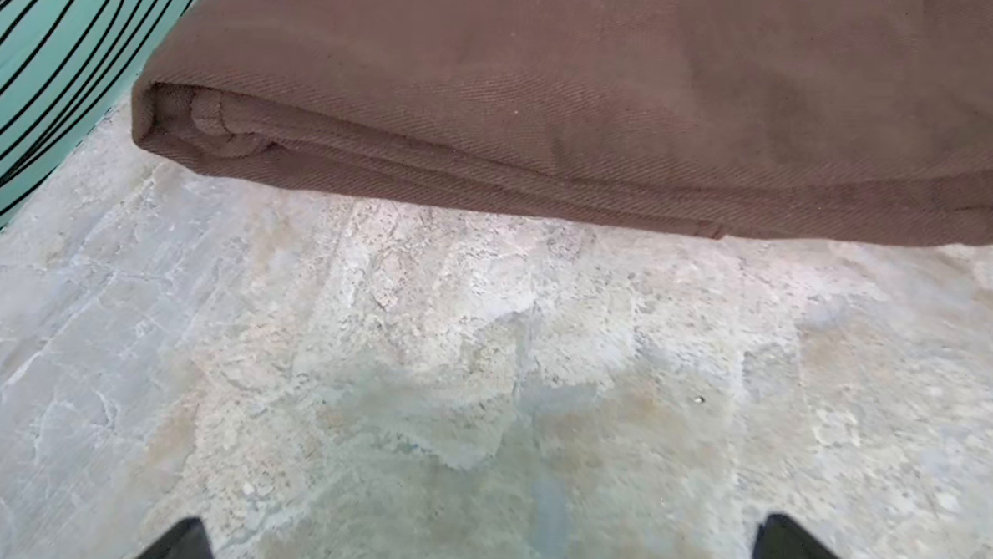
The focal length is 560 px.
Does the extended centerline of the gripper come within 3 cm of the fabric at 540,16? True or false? False.
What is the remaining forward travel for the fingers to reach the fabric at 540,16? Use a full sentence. The approach-axis offset between the TCP and the fabric at 540,16 is 194 mm.
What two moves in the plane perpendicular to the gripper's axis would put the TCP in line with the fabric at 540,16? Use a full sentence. The sideways and vertical offset from the gripper's axis to the fabric at 540,16 is 29 mm right and 51 mm up.
